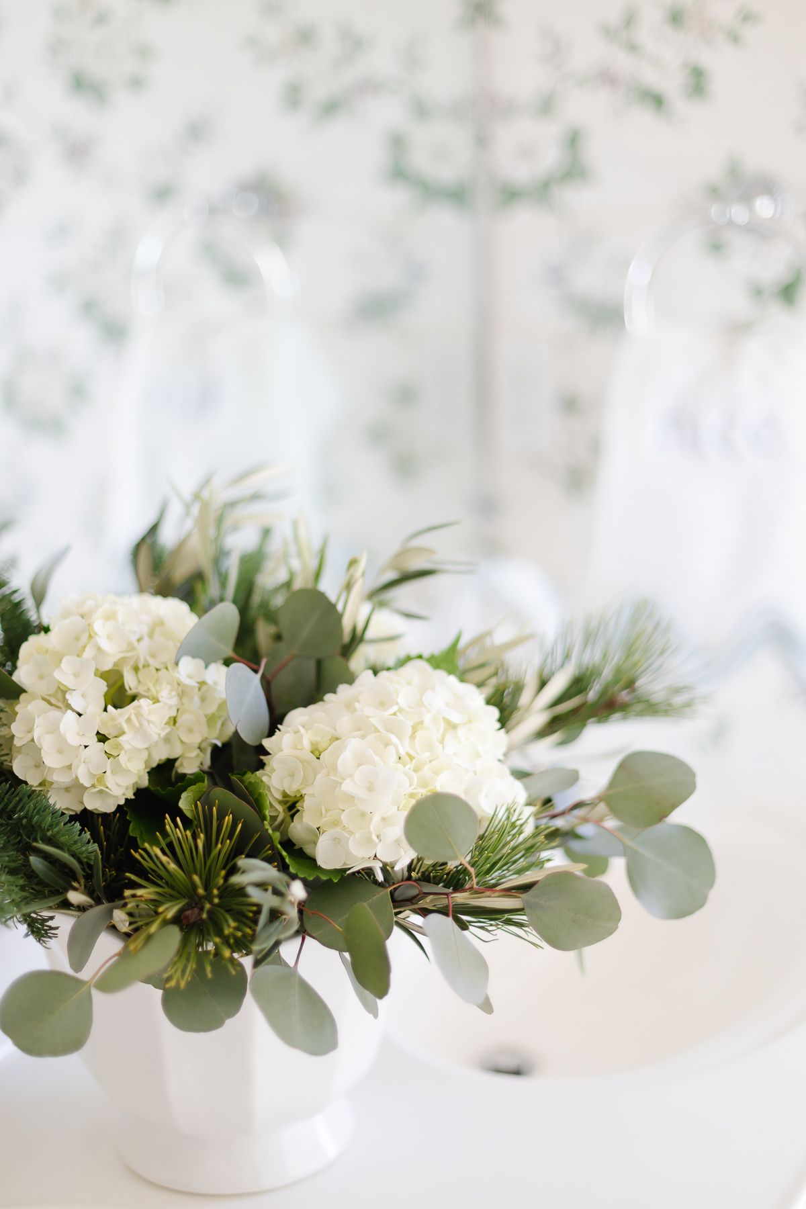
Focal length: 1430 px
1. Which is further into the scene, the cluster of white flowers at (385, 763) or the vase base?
The vase base.
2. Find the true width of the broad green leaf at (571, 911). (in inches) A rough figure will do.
2 in.
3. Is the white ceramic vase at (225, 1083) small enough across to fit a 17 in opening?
Yes.
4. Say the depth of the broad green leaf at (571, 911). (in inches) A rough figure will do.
34 in.
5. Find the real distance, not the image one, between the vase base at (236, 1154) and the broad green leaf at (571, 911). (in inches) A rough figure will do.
13 in.
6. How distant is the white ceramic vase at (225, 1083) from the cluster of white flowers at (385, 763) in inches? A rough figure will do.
10 in.
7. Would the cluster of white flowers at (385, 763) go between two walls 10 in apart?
Yes.
